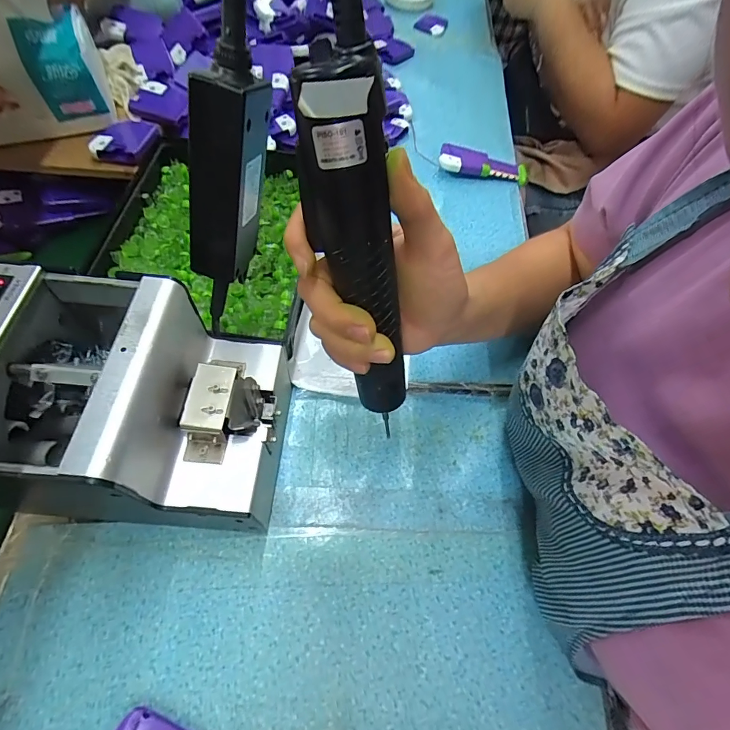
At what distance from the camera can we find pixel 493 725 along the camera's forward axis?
27.5cm

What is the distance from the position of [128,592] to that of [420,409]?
264 millimetres

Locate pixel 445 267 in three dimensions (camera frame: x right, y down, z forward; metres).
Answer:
(0.043, -0.052, 0.223)

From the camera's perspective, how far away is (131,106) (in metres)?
0.443

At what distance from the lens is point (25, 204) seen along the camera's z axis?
17.10 inches

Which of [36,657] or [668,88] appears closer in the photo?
[36,657]

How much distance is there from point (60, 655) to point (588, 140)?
3.062 ft

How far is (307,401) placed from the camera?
0.373 m

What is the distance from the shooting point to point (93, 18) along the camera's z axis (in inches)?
19.17

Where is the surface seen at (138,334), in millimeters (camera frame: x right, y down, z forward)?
(-125, -17, 230)

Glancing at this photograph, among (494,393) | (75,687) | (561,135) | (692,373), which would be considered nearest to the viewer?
(692,373)

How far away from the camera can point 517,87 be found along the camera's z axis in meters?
0.779

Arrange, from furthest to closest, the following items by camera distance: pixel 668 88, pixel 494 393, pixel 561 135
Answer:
pixel 561 135, pixel 668 88, pixel 494 393

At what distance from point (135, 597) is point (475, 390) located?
313 millimetres

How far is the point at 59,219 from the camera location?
0.442 metres

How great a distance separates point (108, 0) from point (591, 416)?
0.651 m

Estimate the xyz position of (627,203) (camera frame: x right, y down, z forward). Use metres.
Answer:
(0.168, -0.103, 0.265)

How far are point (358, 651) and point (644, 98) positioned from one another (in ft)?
2.563

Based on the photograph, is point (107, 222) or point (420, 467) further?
point (107, 222)

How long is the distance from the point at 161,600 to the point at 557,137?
90.5cm

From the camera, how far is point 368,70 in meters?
0.157

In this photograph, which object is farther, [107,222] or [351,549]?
[107,222]

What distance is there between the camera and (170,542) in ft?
1.025
